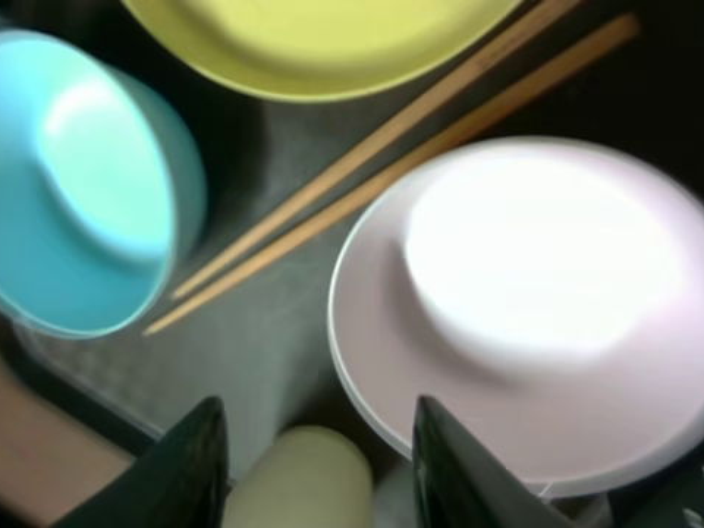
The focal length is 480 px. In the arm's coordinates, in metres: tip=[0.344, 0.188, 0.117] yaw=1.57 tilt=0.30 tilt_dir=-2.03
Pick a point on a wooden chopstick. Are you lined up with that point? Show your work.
Wooden chopstick: at (622, 28)
Where the gripper would land: (385, 276)
Gap right in the image: about 0.073 m
Gap up in the image: about 0.089 m
Image right, in the arm's axes = (cos(yaw), sin(yaw)) = (cos(1.57), sin(1.57)) = (0.001, 1.000)
Image up, in the arm's axes = (-sin(yaw), cos(yaw)) = (-1.000, 0.001)
Move = gap right * image right + gap up * image up = 0.073 * (0.001, 1.000) + 0.089 * (-1.000, 0.001) = (-0.089, 0.073) m
Goal = tip + move = (0.344, 0.188) + (-0.089, 0.073) = (0.255, 0.261) m
Length of the move = sqrt((-0.089)^2 + 0.073^2) = 0.115 m
Lined up (within 0.02 m)? 0.115 >= 0.02, so no
